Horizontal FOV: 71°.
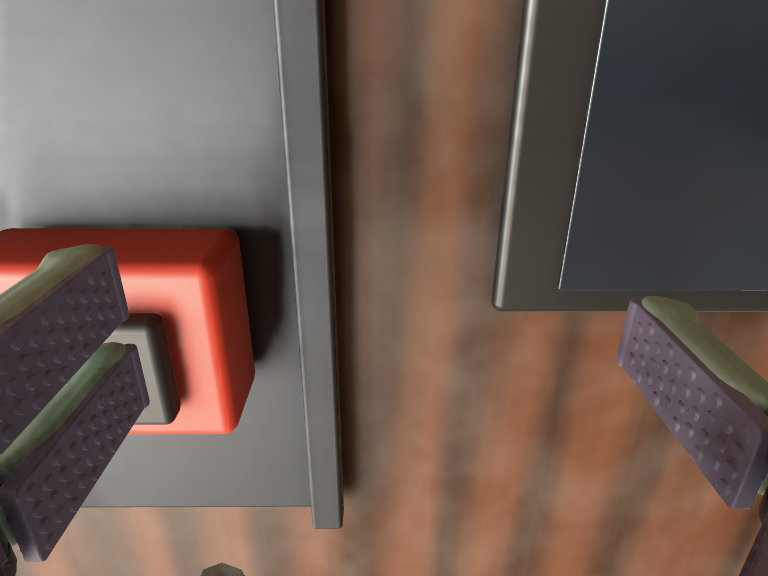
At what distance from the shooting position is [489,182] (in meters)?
0.207

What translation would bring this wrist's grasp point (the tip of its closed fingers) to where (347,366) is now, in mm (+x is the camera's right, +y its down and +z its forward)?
(-16, 26, 112)

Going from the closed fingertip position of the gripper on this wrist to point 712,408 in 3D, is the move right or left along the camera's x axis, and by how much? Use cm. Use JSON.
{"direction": "right", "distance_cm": 6.2}

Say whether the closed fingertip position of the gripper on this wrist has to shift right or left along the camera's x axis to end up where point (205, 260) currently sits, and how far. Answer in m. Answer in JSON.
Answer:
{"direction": "left", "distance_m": 0.057}

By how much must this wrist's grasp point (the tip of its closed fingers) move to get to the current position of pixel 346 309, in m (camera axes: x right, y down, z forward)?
(-0.015, -0.001, 0.099)

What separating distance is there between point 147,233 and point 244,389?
69 millimetres

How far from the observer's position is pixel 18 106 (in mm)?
186

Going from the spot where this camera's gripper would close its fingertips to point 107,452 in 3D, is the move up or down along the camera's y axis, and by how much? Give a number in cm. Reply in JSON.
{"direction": "down", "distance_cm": 2.7}

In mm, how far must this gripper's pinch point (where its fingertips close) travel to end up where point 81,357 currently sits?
65

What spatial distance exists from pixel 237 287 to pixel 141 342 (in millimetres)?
42

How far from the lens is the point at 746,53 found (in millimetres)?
177

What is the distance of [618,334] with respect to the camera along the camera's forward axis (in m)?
0.238

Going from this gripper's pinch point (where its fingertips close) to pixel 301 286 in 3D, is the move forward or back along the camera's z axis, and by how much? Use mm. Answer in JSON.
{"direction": "forward", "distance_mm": 71}

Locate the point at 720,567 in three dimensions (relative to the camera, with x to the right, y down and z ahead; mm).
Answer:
(194, 161, 308)

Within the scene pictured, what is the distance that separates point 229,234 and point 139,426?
77 mm

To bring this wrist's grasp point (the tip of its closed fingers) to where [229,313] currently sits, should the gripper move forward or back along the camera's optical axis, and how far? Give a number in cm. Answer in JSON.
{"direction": "forward", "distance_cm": 5.5}

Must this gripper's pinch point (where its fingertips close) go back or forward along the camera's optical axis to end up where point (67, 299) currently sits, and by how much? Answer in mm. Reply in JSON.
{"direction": "back", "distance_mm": 28}

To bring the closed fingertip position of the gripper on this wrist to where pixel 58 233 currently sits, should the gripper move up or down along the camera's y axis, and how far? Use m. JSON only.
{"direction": "up", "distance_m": 0.030}

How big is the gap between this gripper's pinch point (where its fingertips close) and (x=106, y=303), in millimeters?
62

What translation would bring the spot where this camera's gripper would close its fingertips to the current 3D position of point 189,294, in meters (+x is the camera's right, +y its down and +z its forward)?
(-0.061, -0.008, 0.039)
